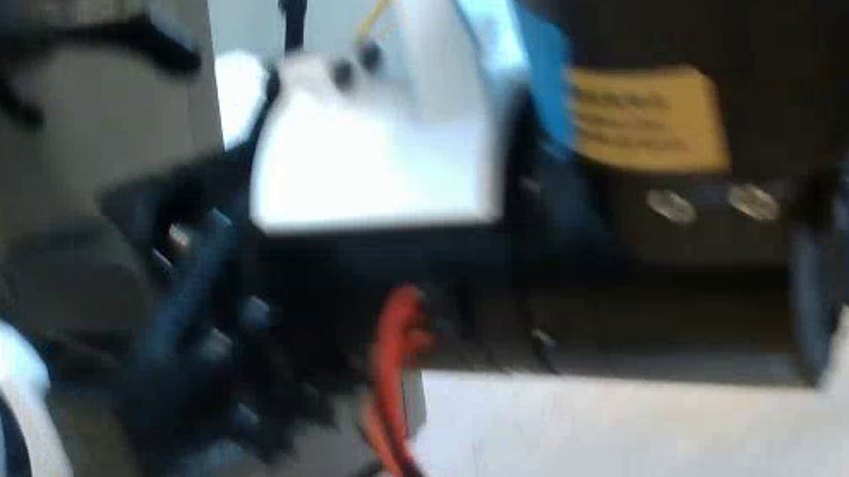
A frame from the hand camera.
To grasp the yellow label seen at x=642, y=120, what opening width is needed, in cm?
Looks like 2.2 cm.
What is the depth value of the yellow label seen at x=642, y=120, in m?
0.152 m or so.
